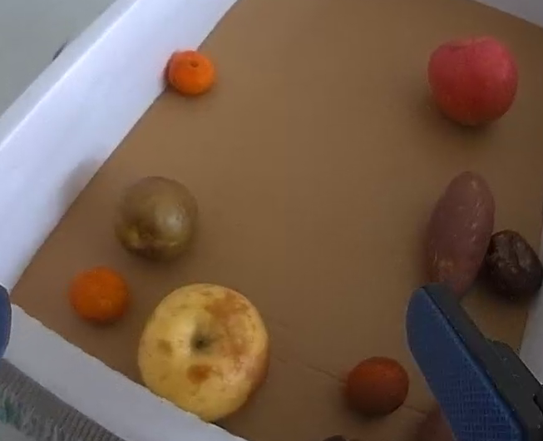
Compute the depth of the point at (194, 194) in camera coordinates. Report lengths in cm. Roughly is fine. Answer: The distance from the camera to the point at (194, 194) is 32 cm.
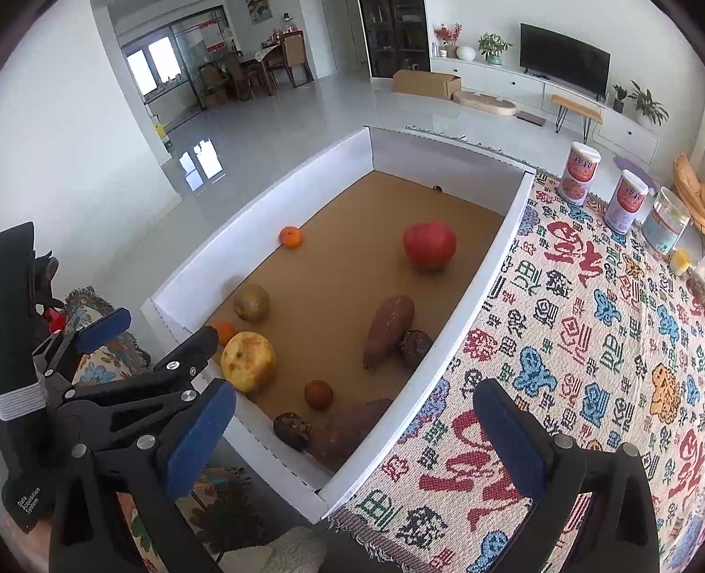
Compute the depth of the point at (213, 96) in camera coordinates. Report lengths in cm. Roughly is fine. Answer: The distance from the camera to the point at (213, 96) is 333 cm.
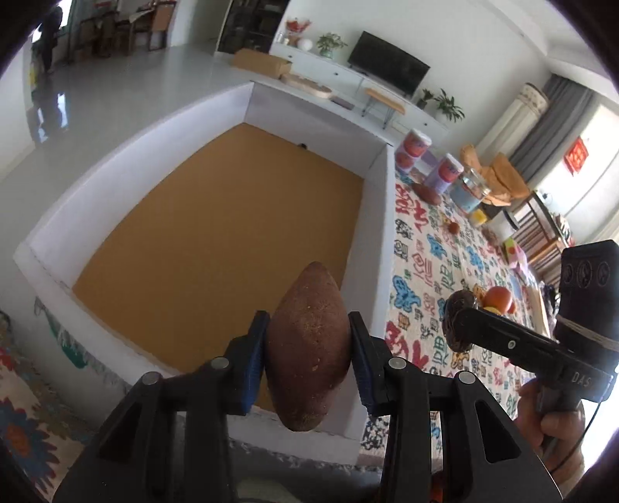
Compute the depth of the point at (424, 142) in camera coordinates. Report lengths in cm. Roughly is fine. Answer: The distance from the camera to the point at (424, 142) is 49 cm.
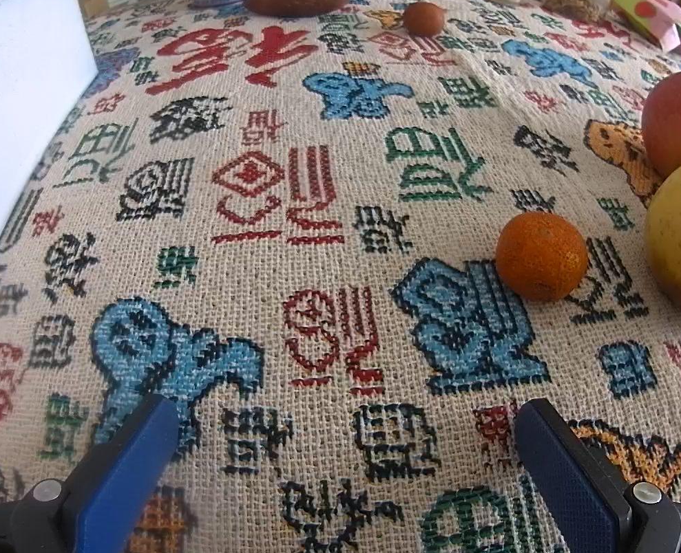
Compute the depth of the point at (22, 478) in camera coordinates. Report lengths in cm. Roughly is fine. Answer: The distance from the camera to the point at (22, 478) is 9 cm.
